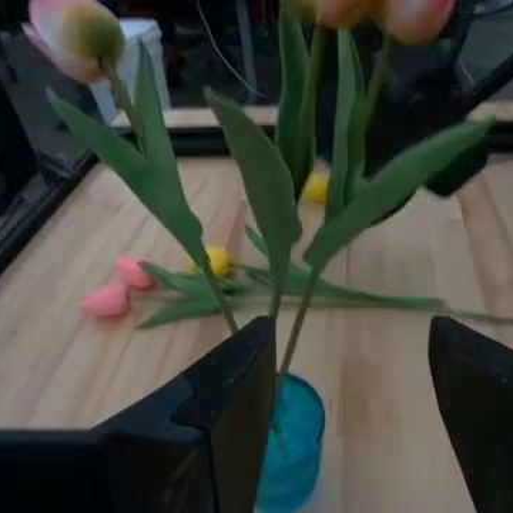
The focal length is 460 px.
Question: Splitting the picture with one vertical line so the broad leaf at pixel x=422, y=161 and the pink bloom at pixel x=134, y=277 land on different sides, which side gets the broad leaf: left or right?
Answer: Right.

Question: Drawing a vertical divider line midway between the broad leaf and the pink bloom, which side of it is the broad leaf on, left or right?
Answer: Right.

Question: If a cord tied at the lens exactly reached the pink bloom, would it be too short for the broad leaf?
Answer: No.

